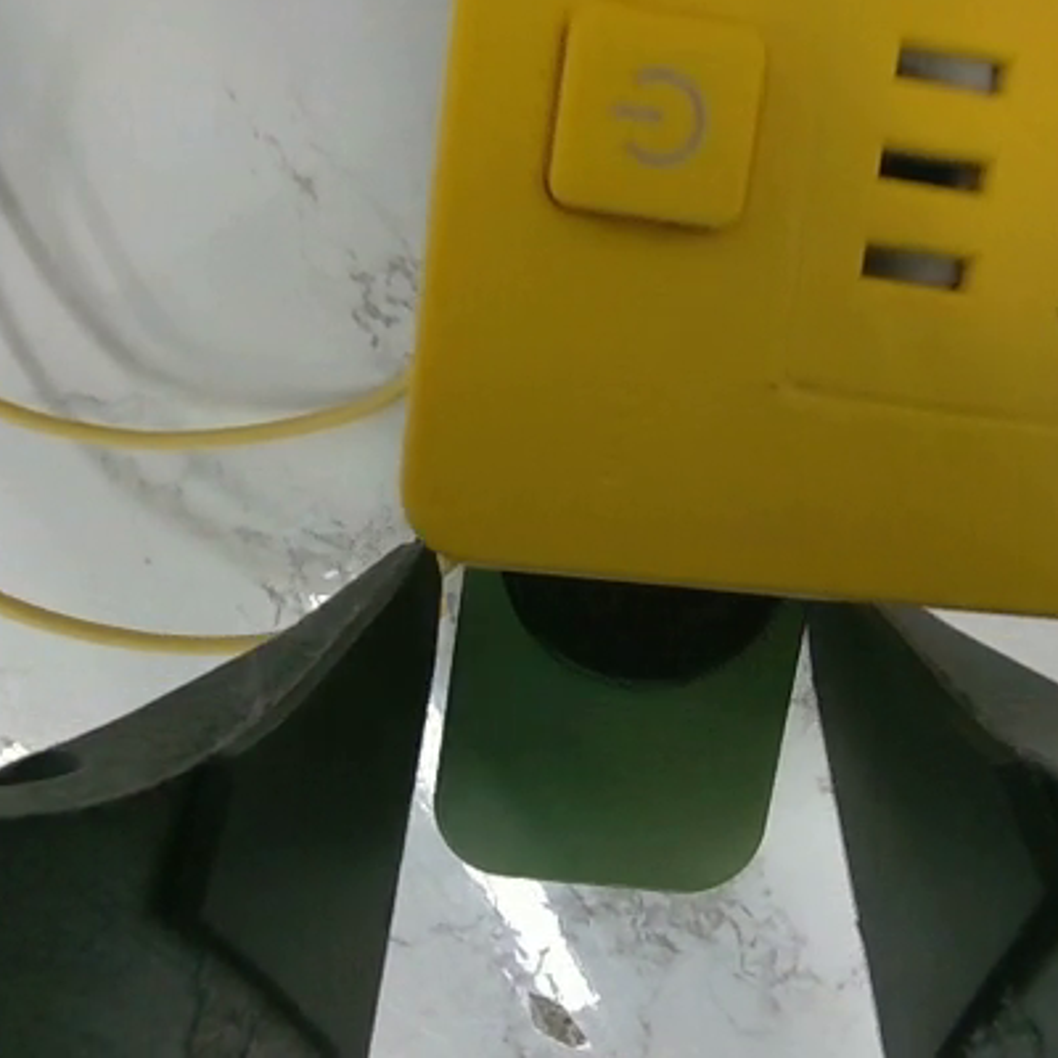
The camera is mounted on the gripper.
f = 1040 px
the switch width = 0.012 m.
depth of the switch = 0.062 m.
